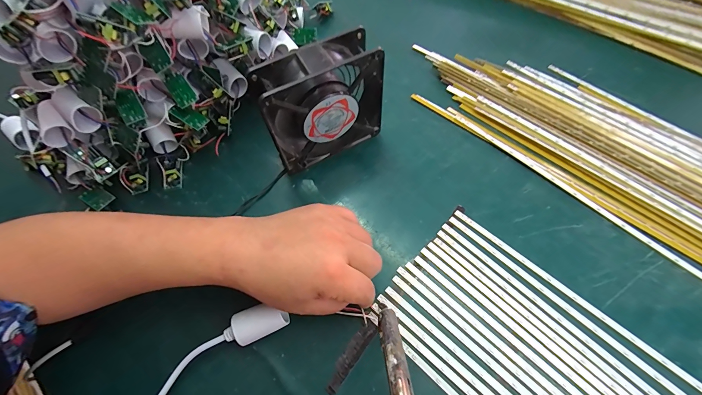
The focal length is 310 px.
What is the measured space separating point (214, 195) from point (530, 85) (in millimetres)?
400

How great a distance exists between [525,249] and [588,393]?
0.121m

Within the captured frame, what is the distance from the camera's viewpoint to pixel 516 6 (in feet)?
1.543

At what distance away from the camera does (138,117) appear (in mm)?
303

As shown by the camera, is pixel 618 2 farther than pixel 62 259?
Yes

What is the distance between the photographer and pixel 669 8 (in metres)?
0.420

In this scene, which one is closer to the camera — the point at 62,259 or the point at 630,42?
the point at 62,259

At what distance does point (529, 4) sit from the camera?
46.4 cm

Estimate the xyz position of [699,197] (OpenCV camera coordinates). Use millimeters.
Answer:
(343, 0, 307)

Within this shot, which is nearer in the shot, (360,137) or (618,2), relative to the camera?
(360,137)

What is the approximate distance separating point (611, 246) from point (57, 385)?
0.522 metres

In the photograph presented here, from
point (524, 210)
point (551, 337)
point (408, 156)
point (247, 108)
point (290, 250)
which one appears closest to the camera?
point (290, 250)

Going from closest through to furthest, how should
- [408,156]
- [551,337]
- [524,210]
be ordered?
[551,337], [524,210], [408,156]

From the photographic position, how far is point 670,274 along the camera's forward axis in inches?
11.44

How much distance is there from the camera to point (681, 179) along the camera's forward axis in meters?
0.317

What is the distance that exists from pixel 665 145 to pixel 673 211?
8.1 centimetres

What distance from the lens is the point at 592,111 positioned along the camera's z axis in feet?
1.192

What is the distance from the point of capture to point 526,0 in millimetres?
465

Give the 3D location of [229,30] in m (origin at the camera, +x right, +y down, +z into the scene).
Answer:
(-0.137, -0.188, 0.350)

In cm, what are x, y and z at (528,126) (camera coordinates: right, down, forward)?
(20.5, -8.1, 35.9)

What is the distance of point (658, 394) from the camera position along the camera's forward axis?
0.248 m

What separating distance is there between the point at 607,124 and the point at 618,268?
6.49 inches

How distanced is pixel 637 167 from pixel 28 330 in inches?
22.36
